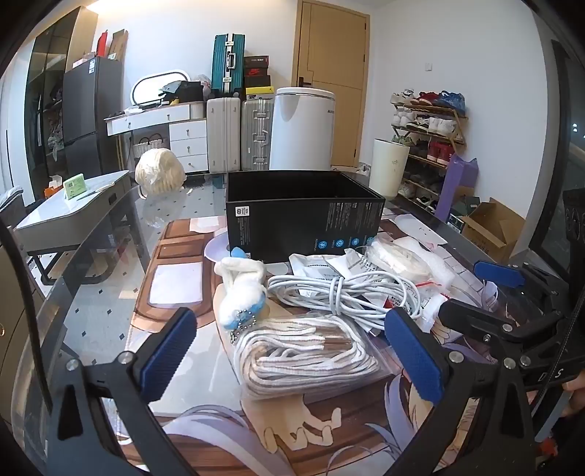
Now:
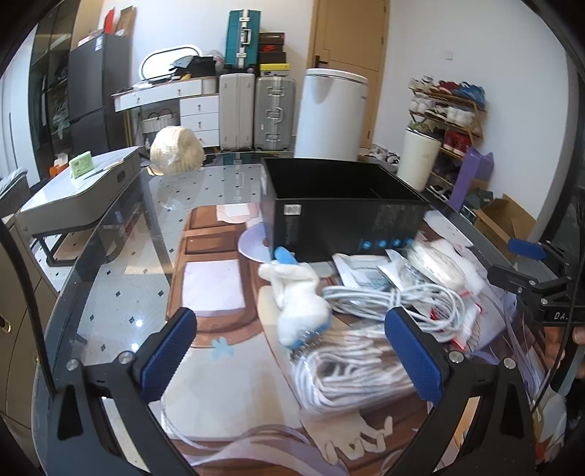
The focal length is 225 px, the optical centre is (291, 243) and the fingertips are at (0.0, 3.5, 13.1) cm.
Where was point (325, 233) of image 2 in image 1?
[278, 233]
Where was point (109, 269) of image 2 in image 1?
[101, 289]
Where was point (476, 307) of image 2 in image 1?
[443, 297]
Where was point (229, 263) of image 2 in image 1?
[194, 265]
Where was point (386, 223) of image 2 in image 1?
[339, 221]
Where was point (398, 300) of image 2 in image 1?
[340, 287]
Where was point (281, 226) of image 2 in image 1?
[235, 227]
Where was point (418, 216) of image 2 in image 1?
[375, 213]
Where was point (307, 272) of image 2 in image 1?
[252, 264]
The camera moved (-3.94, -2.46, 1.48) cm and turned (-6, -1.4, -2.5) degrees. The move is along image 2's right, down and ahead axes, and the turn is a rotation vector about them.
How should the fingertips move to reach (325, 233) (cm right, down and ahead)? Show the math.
Match in image 1: (278, 233)
Lens distortion: small
With the camera's turn undone = (278, 233) rotated by (6, 1.4, 2.5) degrees = (284, 209)
Disparity in x = 284 - 325 = -41 px
Pixels from centre = 284 - 291 = -7 px
Depth = (focal length * move right - pixels from centre * move ahead) / disparity = (225 * (-3.94) - (-7) * 1.48) / (-41) = (-886.5 - (-10.36)) / (-41) = -876.14 / (-41) = 21.4 cm
Right of the camera = (x - centre x) * depth / focal length = (325 - 291) * 21.4 / 225 = 3.2 cm
Down from the camera = (y - centre y) * depth / focal length = (233 - 243) * 21.4 / 225 = -1.0 cm
Offset = (right, down, depth) - fingertips = (3.2, -1.0, 21.4) - (0.0, 3.5, 13.1) = (3.2, -4.5, 8.3) cm
Between the fingers? no
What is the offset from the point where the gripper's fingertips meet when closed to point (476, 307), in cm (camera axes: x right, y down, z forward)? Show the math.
Match in image 1: (443, 297)
Lens distortion: too large to triangulate
Depth: about 16.1 cm
Right of the camera: about 18.5 cm
Down from the camera: about 6.4 cm
Offset = (right, down, depth) - fingertips = (18.5, 6.4, 16.1) - (0.0, 3.5, 13.1) = (18.5, 2.9, 3.0) cm
Between the fingers? no
